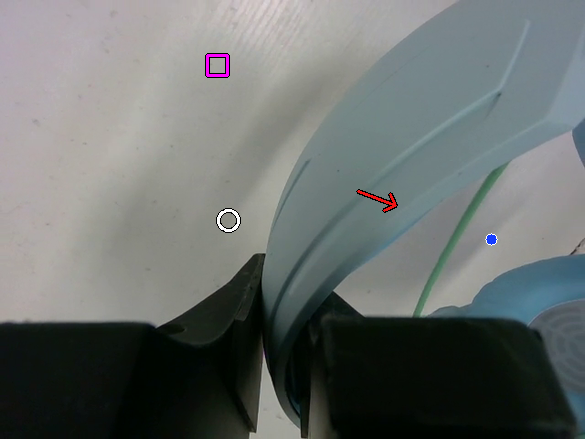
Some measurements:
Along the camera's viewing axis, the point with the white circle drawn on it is 0.28 m out.
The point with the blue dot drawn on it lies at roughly 0.33 m from the camera.
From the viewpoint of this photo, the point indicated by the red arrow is 0.07 m away.
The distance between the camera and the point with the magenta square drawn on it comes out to 0.24 m.
